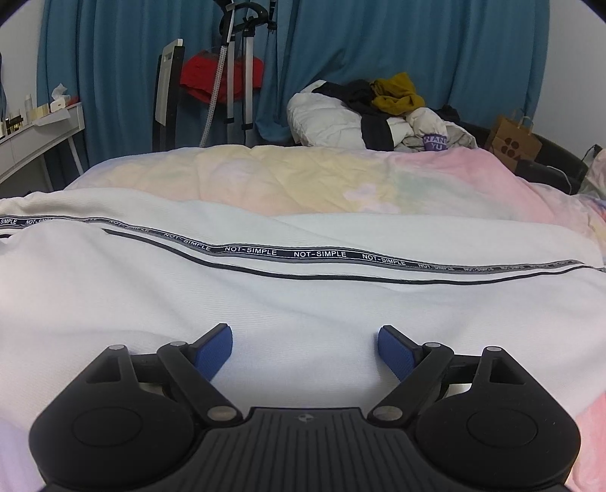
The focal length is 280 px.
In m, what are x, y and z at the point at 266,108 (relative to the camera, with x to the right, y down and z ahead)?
(-0.214, -0.796, 1.338)

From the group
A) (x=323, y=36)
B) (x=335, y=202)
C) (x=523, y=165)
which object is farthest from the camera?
(x=323, y=36)

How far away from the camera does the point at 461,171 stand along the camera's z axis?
0.51m

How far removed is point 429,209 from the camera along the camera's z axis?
0.37 m

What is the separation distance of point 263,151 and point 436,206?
296 mm

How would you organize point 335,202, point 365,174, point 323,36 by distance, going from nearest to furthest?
1. point 335,202
2. point 365,174
3. point 323,36

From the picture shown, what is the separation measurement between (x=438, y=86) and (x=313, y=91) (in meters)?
0.76

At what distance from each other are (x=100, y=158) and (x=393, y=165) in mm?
1724

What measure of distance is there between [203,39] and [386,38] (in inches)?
37.94

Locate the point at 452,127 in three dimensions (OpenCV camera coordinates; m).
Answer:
(0.602, -0.544, 0.965)

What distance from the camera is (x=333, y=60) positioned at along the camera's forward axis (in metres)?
1.20

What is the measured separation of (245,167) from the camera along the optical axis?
38.9 cm

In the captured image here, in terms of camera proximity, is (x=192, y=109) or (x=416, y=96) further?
(x=192, y=109)

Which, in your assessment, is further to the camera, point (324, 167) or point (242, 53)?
point (242, 53)

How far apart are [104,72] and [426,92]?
1.87 metres

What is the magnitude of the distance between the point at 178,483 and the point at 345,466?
0.03 m

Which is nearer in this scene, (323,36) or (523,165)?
(523,165)

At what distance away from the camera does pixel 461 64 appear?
3.738 ft

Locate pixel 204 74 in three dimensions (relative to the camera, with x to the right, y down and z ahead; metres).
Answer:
(-0.481, -0.866, 1.052)

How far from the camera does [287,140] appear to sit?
129.8 centimetres

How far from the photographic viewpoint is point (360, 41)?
114.3cm

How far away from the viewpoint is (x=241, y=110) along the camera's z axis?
4.161 ft

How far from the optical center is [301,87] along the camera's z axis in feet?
4.18
